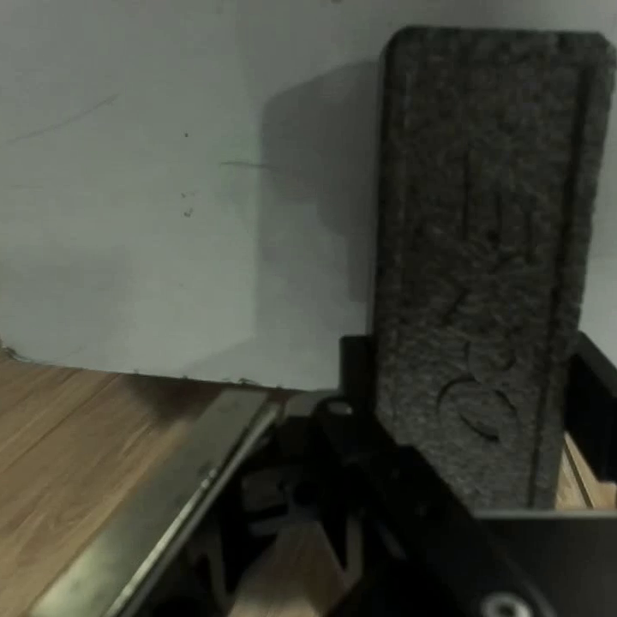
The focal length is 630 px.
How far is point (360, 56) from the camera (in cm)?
17.9
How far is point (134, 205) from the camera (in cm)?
20.1
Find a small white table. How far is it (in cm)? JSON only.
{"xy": [110, 258], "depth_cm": 20.7}
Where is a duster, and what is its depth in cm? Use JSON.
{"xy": [487, 215], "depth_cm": 15.0}
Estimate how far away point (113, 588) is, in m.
0.080
